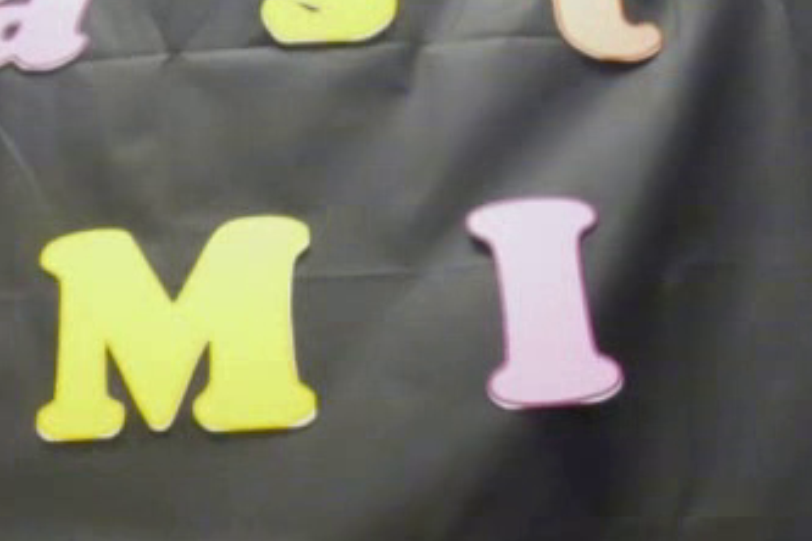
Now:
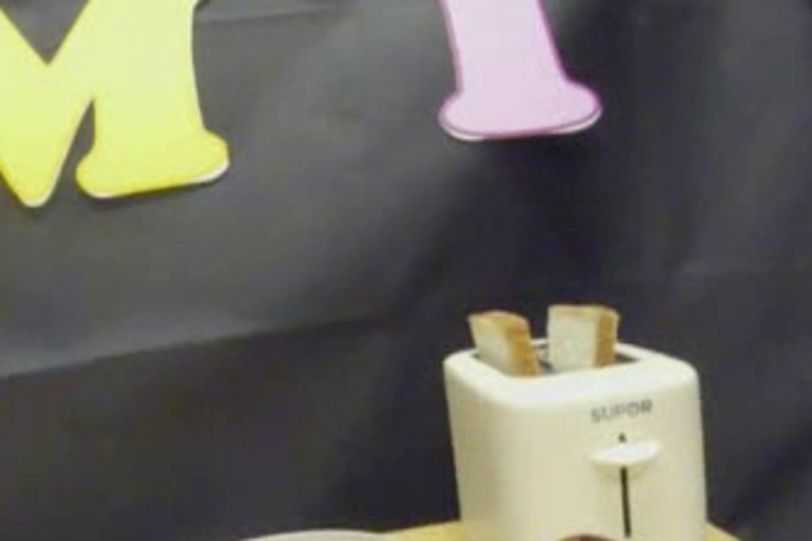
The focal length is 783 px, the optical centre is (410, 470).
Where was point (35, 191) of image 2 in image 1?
[159, 417]
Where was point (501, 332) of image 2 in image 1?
out of view
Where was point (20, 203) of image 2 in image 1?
[147, 425]
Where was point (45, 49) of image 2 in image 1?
[170, 286]
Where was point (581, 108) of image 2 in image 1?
[606, 380]
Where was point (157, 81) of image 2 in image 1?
[261, 332]
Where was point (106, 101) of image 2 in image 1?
[219, 345]
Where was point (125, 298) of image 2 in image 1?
[228, 515]
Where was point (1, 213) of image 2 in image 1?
[130, 431]
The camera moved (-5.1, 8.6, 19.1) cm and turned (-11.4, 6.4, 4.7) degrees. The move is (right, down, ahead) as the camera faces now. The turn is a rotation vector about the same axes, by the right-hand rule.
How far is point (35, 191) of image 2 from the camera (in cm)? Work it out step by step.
Match in image 1: (159, 417)
Lens distortion: too large to triangulate
Depth by eye ~ 64.6 cm
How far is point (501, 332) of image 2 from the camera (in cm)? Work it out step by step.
Match in image 1: out of view, so can't triangulate
Depth by eye ~ 47.5 cm
